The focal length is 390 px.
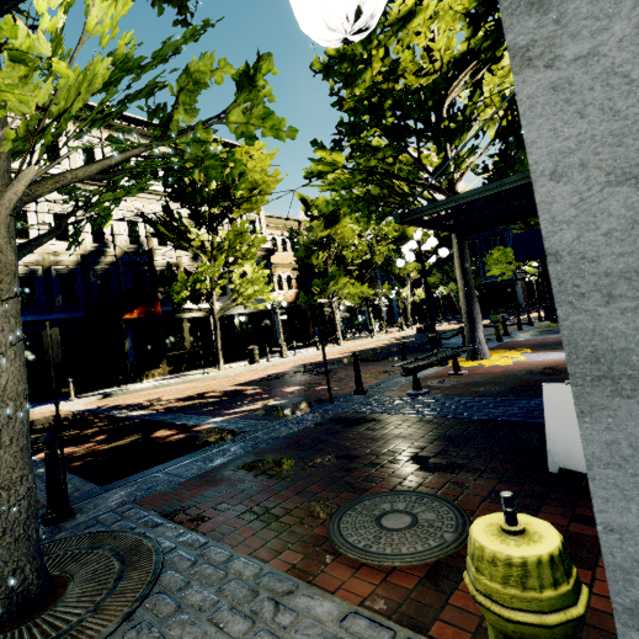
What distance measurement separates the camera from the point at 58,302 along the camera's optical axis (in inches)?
682

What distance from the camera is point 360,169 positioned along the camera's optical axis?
32.4 feet

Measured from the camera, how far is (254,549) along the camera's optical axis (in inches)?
120

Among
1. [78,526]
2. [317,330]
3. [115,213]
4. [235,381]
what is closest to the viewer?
[78,526]

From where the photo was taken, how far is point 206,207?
933 inches

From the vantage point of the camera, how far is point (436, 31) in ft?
31.3

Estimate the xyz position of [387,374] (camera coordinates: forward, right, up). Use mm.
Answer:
(11529, 1904, -1559)

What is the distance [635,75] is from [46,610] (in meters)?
3.78

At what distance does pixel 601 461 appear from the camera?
772 millimetres

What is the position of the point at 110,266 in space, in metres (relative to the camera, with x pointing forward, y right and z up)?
(19.25, -10.62, 2.71)

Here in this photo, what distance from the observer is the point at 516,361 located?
32.4ft

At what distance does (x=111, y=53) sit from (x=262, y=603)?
5.29 metres

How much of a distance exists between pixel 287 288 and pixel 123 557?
85.0 ft

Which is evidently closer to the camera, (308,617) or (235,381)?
(308,617)

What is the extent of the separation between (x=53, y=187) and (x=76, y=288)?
1777 centimetres

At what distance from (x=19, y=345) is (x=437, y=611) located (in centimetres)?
315

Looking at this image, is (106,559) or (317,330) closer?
(106,559)

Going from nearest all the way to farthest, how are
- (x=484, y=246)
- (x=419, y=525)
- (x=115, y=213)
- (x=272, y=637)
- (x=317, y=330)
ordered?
(x=272, y=637)
(x=419, y=525)
(x=115, y=213)
(x=317, y=330)
(x=484, y=246)

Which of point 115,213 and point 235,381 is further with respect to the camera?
point 115,213

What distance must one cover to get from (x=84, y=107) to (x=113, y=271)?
1584cm

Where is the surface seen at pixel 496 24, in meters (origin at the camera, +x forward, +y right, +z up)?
(8.08, 3.65, 6.14)

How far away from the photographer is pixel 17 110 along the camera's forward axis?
1.57 meters

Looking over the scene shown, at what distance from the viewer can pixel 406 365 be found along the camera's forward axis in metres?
7.90
